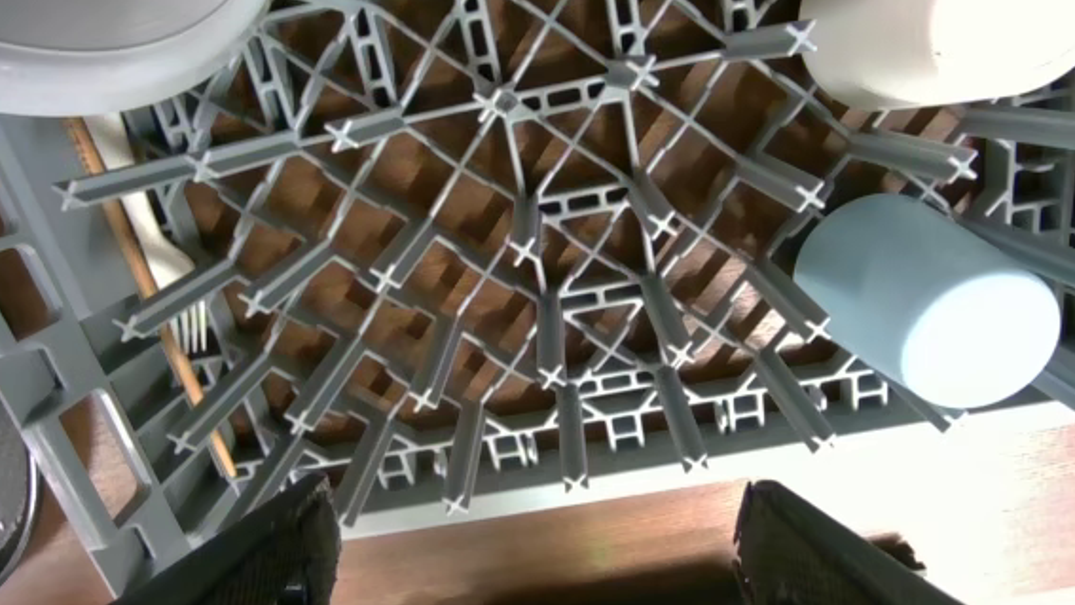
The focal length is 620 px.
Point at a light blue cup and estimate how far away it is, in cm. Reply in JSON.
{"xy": [933, 296], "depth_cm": 22.5}
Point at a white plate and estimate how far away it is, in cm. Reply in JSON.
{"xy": [91, 23], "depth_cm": 18.5}
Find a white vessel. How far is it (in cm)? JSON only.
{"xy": [952, 23], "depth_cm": 19.0}
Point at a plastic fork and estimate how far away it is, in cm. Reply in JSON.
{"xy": [165, 264], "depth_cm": 31.4}
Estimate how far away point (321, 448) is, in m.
0.36
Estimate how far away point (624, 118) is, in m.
0.29
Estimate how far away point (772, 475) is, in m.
0.37
